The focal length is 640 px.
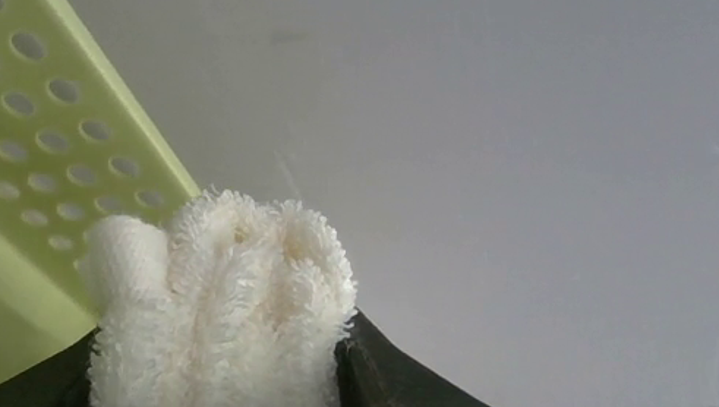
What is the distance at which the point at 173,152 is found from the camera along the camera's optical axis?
0.625 feet

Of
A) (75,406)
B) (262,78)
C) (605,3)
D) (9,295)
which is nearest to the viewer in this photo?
(75,406)

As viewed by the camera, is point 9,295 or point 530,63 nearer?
point 530,63

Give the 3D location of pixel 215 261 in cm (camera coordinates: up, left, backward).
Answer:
(-1.1, 2.6, -11.4)

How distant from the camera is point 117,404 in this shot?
0.092m

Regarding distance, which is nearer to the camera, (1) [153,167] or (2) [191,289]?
(2) [191,289]

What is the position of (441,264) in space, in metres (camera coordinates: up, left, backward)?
(-0.023, -0.030, -0.248)

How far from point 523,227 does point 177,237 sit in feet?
0.468

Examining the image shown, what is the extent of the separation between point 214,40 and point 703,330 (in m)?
0.218

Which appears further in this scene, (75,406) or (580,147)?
(580,147)

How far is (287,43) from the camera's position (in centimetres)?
17.2

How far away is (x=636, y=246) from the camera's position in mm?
228

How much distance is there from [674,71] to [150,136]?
139 millimetres

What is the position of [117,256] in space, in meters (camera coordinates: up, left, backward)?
(-0.009, 0.043, -0.107)

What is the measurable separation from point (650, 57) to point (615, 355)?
162 mm

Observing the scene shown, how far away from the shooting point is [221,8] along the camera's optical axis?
0.165m

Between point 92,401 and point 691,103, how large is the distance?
0.163 metres

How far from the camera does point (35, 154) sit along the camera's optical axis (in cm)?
18.2

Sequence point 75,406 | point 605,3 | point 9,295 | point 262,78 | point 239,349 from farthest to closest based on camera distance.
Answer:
point 9,295 → point 262,78 → point 605,3 → point 239,349 → point 75,406

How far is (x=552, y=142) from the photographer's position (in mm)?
193

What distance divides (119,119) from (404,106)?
0.081m

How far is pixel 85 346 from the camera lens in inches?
4.02

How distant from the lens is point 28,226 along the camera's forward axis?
0.206 metres
